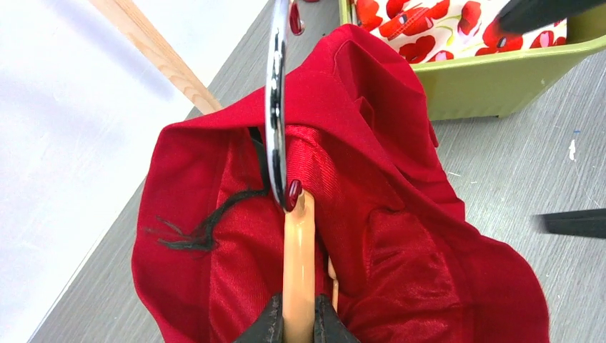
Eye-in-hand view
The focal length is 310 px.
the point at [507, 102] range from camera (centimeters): 35
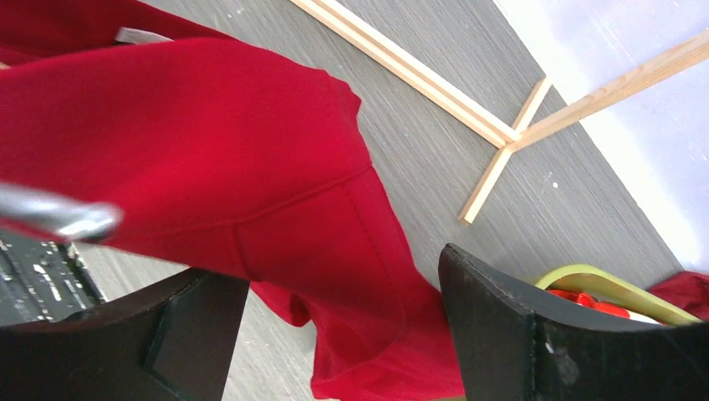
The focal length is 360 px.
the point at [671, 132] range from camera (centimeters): 50
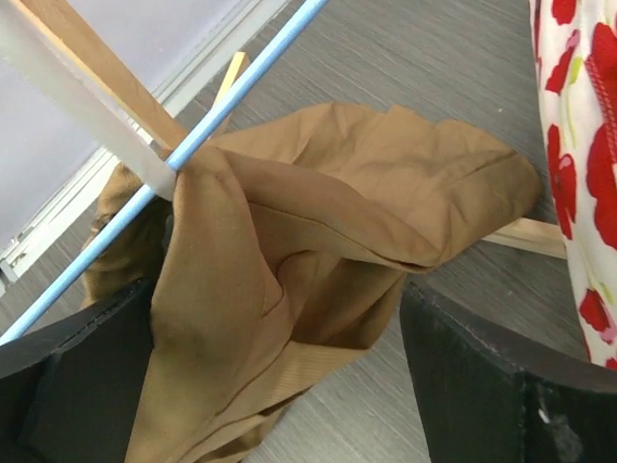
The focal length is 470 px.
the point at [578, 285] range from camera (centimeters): 27
